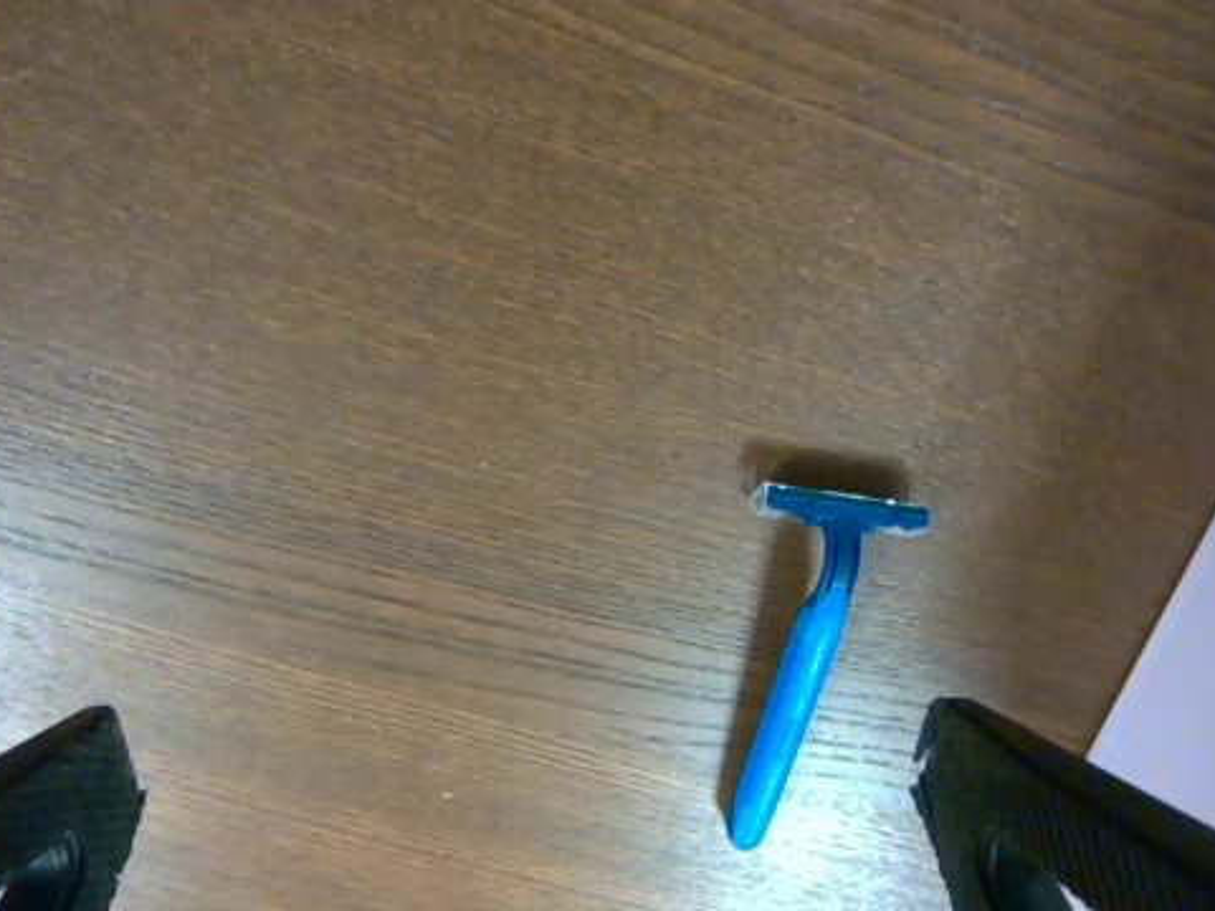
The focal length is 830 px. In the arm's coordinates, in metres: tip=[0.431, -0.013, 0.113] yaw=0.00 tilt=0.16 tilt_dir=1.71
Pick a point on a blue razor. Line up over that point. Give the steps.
Blue razor: pixel (846, 514)
Where the gripper would land: (544, 448)
Error right in the image: about 0.075 m
Error up in the image: about -0.013 m
Image right, in the arm's axes = (cos(yaw), sin(yaw)) = (cos(0.00), sin(0.00)) = (1.000, 0.000)
Image up, in the arm's axes = (-sin(yaw), cos(yaw)) = (0.000, 1.000)
Move = error right * image right + error up * image up = 0.075 * (1.000, 0.000) + (-0.013) * (0.000, 1.000) = (0.075, -0.013) m
New position = tip + move = (0.431, -0.013) + (0.075, -0.013) = (0.506, -0.026) m
Length of the move = sqrt(0.075^2 + (-0.013)^2) = 0.076 m
Lined up already (within 0.02 m)? 0.076 >= 0.02, so no
